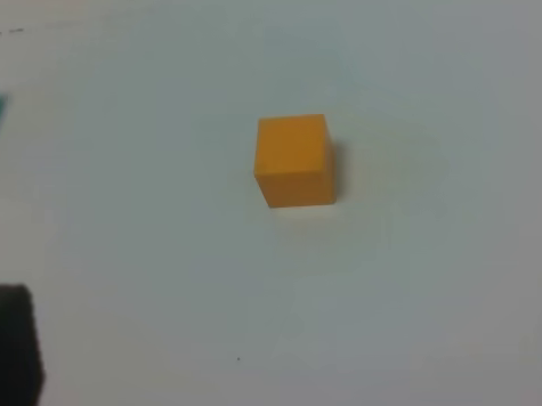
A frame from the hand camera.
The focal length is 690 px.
**You're trying to reach the orange cube. Move left or right?
(A) left
(B) right**
(B)

**Forward distance along the gripper's axis, fingertips to the orange cube?
(A) 24.4 cm
(B) 13.4 cm**
(A)

